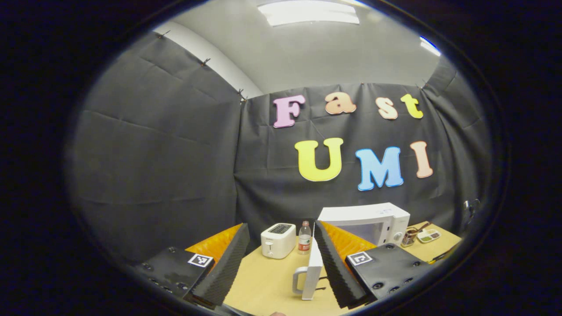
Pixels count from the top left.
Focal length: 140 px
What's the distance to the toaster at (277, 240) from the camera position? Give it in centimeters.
56.3

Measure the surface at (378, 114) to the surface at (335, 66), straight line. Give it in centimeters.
179.9

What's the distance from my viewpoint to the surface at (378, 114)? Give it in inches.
34.8

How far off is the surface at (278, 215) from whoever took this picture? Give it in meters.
0.966

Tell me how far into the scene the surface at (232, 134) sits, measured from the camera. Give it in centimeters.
114.1

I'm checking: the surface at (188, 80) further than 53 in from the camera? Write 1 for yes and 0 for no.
0

